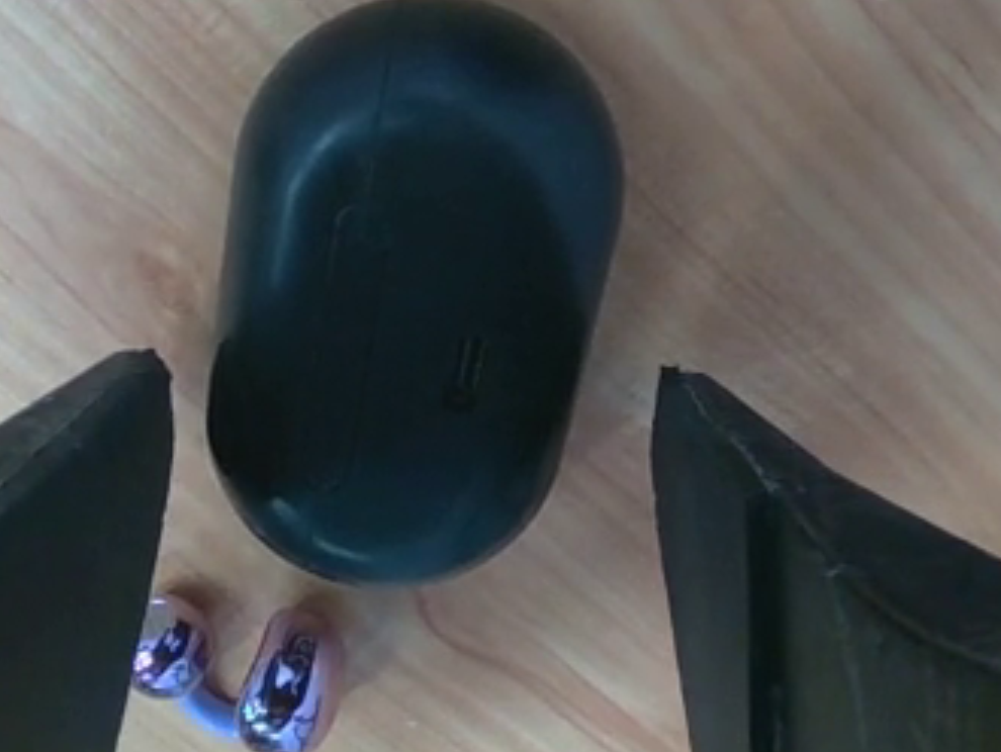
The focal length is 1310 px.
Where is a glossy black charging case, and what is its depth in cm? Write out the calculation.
Location: (417, 277)
Edges: (221, 267), (600, 316)
Size in the image = √((600 − 221)² + (316 − 267)²) = 382 px
Real size ≈ 3.9 cm
Distance from the camera = focal length × real size ÷ size in the image = 1310 × 3.9 ÷ 382 = 13.4 cm
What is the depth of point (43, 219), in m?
0.151
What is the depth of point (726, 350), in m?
0.154
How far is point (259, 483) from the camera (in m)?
0.139
